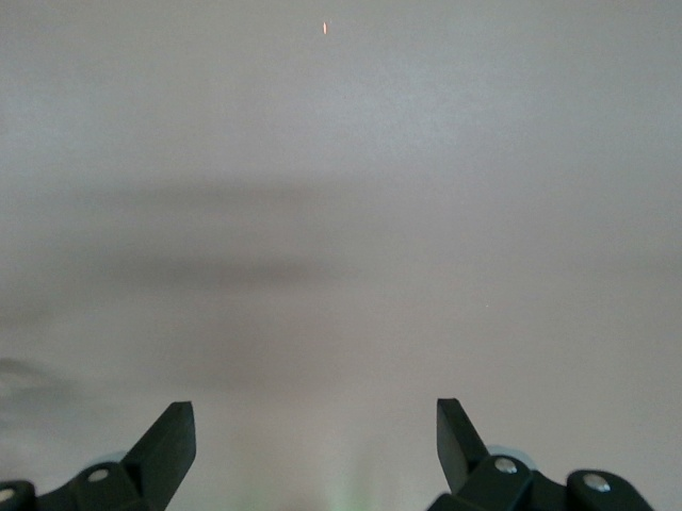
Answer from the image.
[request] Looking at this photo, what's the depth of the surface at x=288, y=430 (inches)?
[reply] roughly 24.3 inches
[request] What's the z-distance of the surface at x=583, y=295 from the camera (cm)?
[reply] roughly 57.0 centimetres
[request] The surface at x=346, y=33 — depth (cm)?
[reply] roughly 48.0 centimetres
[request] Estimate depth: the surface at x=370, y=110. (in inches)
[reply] roughly 19.8 inches
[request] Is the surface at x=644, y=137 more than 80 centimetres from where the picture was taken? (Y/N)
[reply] N
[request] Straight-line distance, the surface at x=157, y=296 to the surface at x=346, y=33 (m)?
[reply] roughly 0.415 metres
